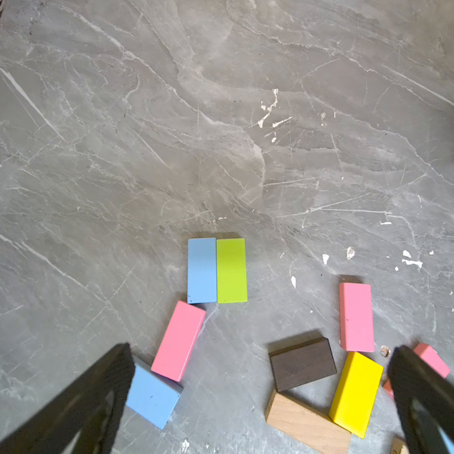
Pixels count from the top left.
If this photo were flipped top-to-bottom, on which side would the light blue block at (155,392) appear, right or left? -> left
Answer true or false: in the wrist camera view, the gripper is to the left of the pink block at (173,354). -> false
Suppose a light puff of air blows the yellow block at (352,402) slightly toward the camera's left. Do the yellow block at (352,402) and the light blue block at (155,392) end up further apart or closer together? -> closer together
Turning the picture 90 degrees anticlockwise into portrait, which half would hold the yellow block at (352,402), the bottom or top? -> top
